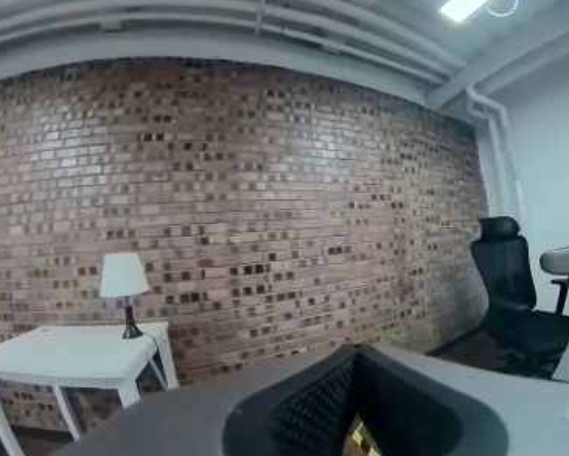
the point at 235,195 camera distance - 1.39 m
the point at 397,226 depth estimate - 1.62 m
the point at 468,165 depth value - 1.93 m
depth of the point at 460,24 - 1.29 m
